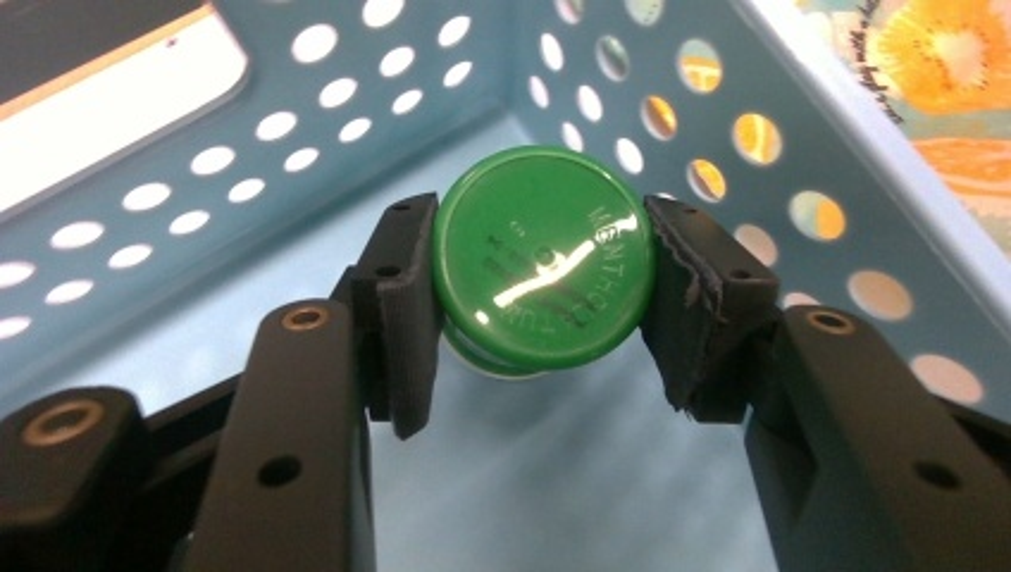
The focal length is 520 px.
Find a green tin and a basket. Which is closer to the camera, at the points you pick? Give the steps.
Green tin: at (544, 260), depth ≈ 8.3 cm
Basket: at (177, 168), depth ≈ 10.4 cm
Compare the depths: 8.3 < 10.4
Answer: green tin
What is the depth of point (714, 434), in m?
0.14
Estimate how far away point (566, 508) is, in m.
0.13
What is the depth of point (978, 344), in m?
0.07
